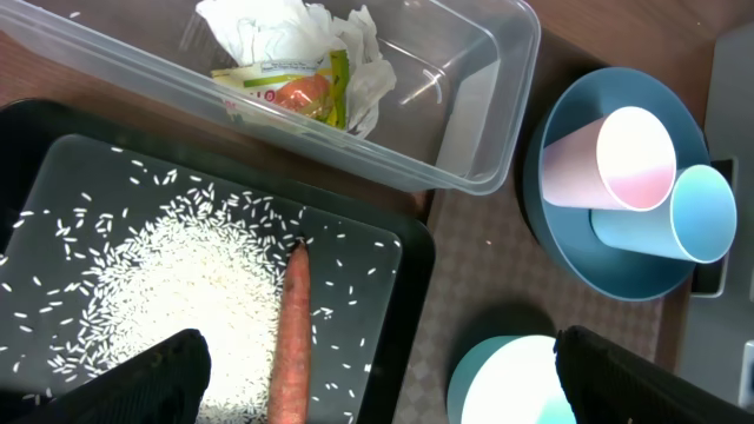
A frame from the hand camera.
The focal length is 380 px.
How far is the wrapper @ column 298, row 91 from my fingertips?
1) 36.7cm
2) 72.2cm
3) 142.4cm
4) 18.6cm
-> 4) 18.6cm
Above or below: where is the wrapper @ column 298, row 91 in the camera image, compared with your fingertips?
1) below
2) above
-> 2) above
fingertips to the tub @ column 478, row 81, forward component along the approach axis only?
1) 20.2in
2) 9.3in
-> 2) 9.3in
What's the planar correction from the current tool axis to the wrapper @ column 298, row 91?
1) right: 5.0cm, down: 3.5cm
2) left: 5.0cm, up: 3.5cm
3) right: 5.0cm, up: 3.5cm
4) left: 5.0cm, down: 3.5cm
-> 2) left: 5.0cm, up: 3.5cm
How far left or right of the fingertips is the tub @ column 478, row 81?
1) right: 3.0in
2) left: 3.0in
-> 1) right: 3.0in
